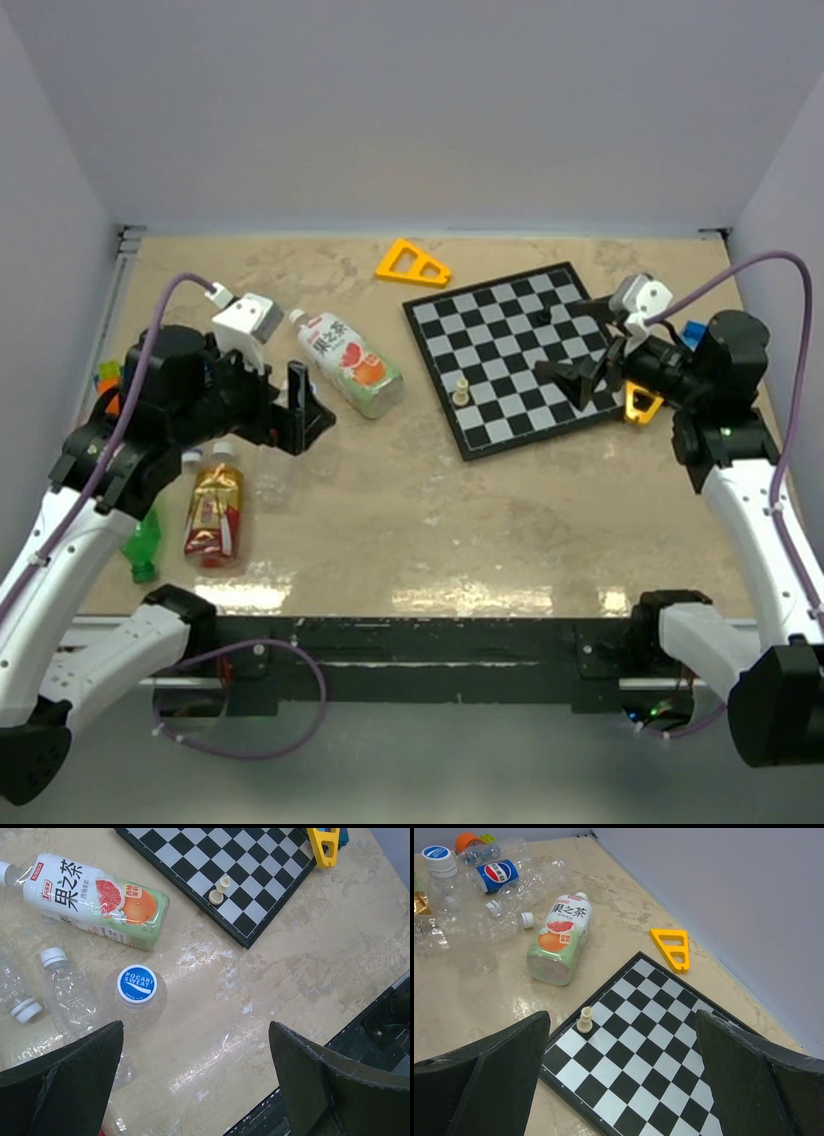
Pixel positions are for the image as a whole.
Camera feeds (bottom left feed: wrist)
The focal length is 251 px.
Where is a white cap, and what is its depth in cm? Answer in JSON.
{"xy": [54, 956], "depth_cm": 33.5}
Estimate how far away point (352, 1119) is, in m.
0.064
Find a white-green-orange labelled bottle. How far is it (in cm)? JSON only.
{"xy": [97, 899], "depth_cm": 32.0}
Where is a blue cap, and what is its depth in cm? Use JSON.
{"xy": [136, 984], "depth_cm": 18.4}
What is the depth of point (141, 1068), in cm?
37.0
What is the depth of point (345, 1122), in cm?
6.7
